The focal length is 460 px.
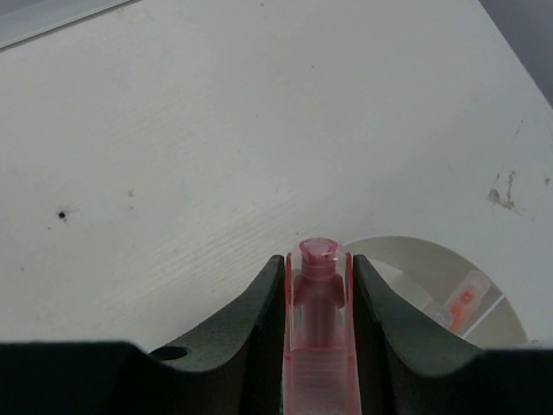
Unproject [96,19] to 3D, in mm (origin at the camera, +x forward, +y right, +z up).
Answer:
(314, -118, 125)

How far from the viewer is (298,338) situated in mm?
150

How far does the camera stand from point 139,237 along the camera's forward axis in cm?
28.7

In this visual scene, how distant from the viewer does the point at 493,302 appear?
222 millimetres

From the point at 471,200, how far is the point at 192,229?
20.7 centimetres

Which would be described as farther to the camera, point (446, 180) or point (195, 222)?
point (446, 180)

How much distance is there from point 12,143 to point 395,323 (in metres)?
0.274

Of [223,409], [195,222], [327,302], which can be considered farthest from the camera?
[195,222]

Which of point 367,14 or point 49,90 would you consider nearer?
point 49,90

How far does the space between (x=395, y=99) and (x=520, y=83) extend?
12.5 centimetres

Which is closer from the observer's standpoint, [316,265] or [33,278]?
[316,265]

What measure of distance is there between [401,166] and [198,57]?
16.3cm

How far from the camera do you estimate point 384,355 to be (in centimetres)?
7.3

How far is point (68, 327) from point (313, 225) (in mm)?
157

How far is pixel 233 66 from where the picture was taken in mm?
325

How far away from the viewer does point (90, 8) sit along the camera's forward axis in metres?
0.317

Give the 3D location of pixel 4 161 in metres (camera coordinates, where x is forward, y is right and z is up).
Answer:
(0.283, -0.158, 0.027)

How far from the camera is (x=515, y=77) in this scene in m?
0.374

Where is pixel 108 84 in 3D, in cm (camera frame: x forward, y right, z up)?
(30.5, -10.7, 7.9)

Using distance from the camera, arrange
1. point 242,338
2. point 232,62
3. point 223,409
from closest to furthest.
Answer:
point 223,409 < point 242,338 < point 232,62

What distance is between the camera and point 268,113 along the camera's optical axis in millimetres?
322

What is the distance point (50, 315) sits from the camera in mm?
269

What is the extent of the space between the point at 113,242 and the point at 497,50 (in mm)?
340
